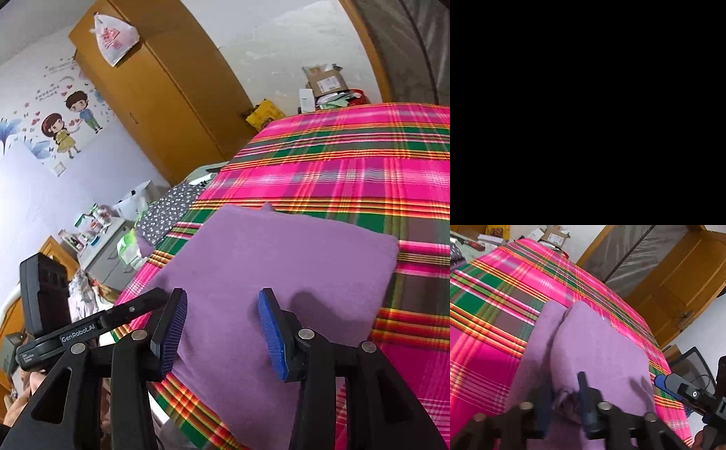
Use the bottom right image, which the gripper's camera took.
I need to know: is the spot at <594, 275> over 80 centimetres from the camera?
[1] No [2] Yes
[2]
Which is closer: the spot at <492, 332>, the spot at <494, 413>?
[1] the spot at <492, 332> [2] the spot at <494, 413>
[2]
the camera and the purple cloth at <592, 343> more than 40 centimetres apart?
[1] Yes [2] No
[2]
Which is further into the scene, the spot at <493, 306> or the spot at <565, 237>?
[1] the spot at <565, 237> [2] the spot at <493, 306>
[1]
